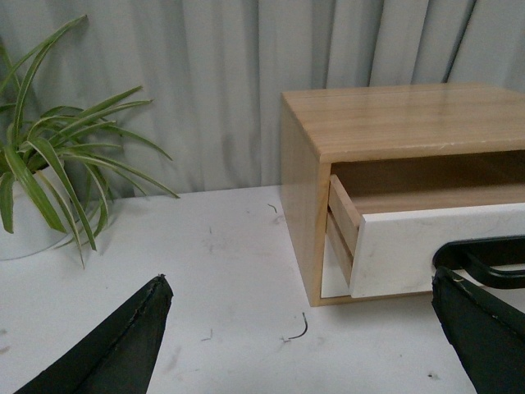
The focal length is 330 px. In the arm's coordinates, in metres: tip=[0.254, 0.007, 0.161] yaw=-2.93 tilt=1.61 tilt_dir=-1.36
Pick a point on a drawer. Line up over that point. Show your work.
Drawer: pixel (402, 250)
Spot straight below the gripper: below the picture
Offset right in the picture ~ 0.098 m
Offset up in the picture ~ 0.120 m
Picture right, in the arm's axes = (cos(yaw), sin(yaw)) = (cos(-2.93), sin(-2.93)) = (-0.978, -0.210)
Picture up, in the arm's axes = (-sin(yaw), cos(yaw)) = (0.210, -0.978)
Move = offset right * picture right + offset up * picture up = 0.098 * (-0.978, -0.210) + 0.120 * (0.210, -0.978) = (-0.071, -0.138) m
Goal = tip + move = (0.254, 0.007) + (-0.071, -0.138) = (0.183, -0.131) m
Distance to move = sqrt((-0.071)**2 + (-0.138)**2) = 0.155 m
Lined up already (within 0.02 m)? 0.155 >= 0.02, so no
